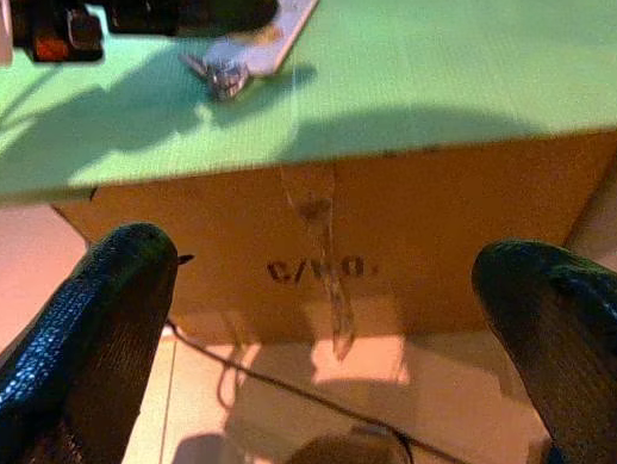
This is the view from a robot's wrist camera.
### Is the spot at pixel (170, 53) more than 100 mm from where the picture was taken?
Yes.

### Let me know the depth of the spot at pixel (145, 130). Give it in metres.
0.266

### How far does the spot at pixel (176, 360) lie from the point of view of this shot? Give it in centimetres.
73.8

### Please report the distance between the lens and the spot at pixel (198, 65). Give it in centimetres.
27.7

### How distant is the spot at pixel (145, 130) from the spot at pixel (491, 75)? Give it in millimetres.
186

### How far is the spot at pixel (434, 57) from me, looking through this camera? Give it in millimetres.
254

